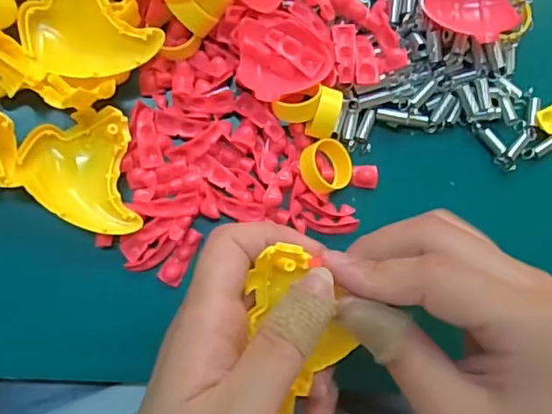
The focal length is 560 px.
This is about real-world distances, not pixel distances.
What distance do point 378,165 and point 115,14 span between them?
0.145m

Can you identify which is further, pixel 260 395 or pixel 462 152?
pixel 462 152

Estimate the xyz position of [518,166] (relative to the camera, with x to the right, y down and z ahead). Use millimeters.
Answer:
(132, -22, 297)

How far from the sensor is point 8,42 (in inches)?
9.89

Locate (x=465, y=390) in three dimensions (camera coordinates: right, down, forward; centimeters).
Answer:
(6.8, 6.5, 19.4)

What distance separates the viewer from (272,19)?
0.872ft

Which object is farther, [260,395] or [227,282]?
[227,282]

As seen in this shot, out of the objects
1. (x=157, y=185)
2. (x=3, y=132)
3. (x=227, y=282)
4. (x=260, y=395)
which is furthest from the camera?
(x=157, y=185)

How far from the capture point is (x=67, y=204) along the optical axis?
10.21 inches

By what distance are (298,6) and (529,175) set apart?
6.01 inches

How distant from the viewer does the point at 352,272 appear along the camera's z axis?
209mm

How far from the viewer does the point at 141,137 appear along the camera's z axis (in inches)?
10.67

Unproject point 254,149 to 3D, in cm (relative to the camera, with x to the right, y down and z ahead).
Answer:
(-1.1, -2.9, 27.6)

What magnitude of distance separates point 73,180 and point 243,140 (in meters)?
0.083

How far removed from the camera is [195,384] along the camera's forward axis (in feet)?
0.621

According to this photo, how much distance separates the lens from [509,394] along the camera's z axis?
0.187 metres

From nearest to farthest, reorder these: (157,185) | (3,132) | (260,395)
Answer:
(260,395)
(3,132)
(157,185)

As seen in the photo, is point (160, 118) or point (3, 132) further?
point (160, 118)

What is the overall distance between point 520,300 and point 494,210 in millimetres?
117

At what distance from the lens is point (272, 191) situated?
0.892ft

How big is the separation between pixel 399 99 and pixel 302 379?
0.483 ft

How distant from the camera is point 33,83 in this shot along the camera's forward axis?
250mm

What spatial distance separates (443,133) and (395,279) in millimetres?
123
